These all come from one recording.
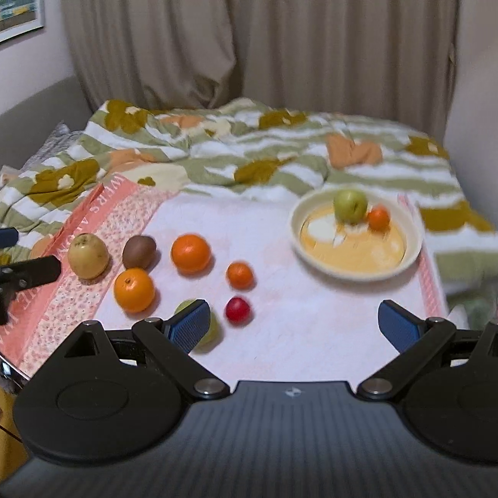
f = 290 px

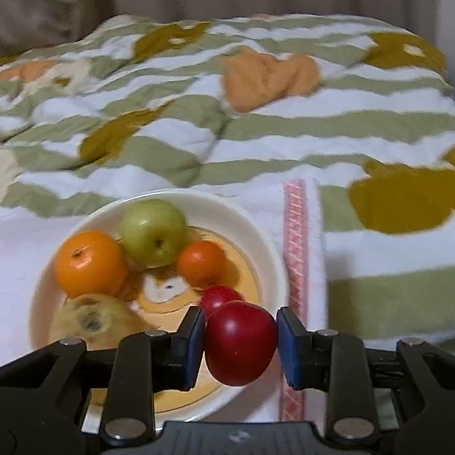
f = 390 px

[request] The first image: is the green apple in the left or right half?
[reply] right
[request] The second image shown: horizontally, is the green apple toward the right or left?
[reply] left
